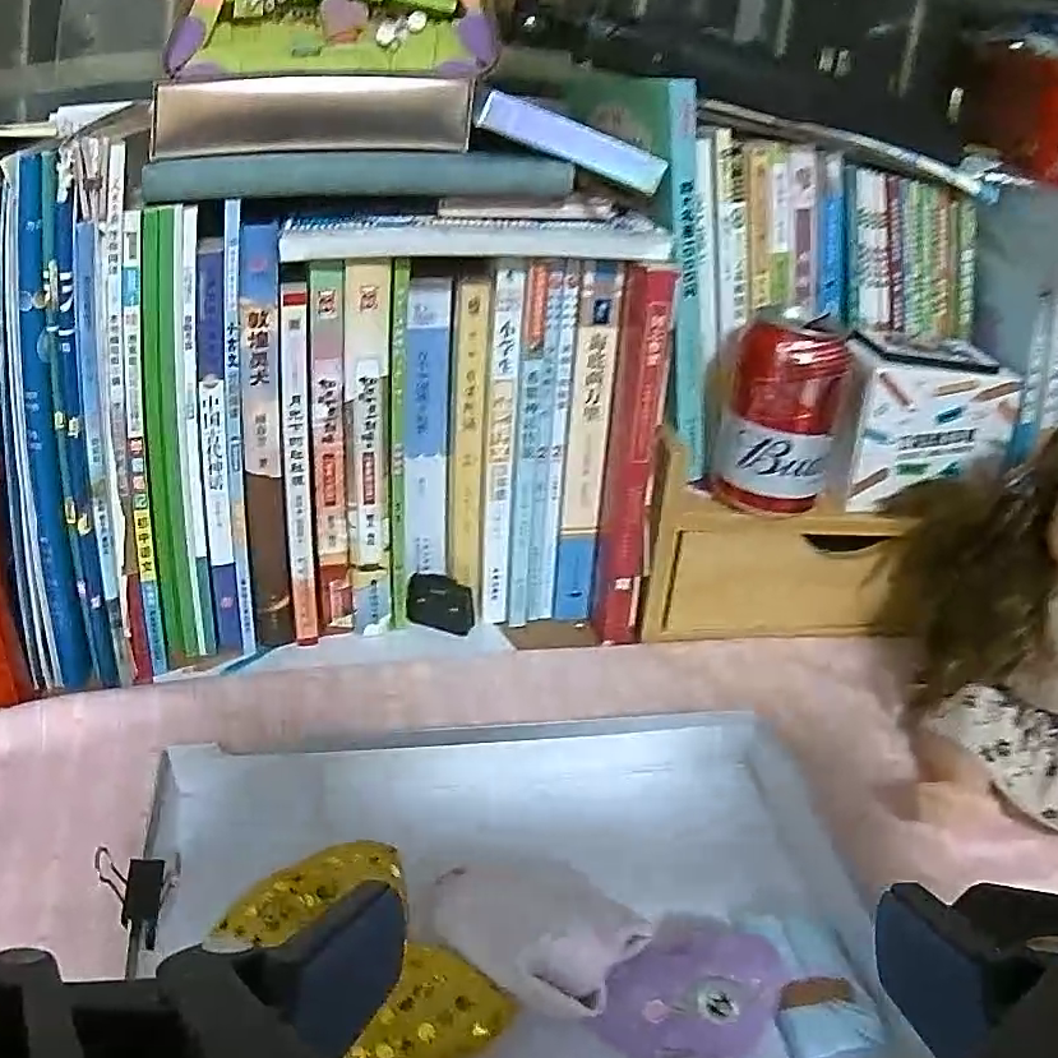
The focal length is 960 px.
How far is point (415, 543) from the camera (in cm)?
56.7
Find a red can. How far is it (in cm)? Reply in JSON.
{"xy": [781, 420], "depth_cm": 51.9}
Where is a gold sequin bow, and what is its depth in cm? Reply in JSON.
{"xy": [424, 1019], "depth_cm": 31.8}
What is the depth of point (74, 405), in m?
0.392
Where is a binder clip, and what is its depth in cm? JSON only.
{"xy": [144, 892], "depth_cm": 33.6}
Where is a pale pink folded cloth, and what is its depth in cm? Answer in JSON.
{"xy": [545, 931], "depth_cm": 34.1}
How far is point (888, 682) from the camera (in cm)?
59.2
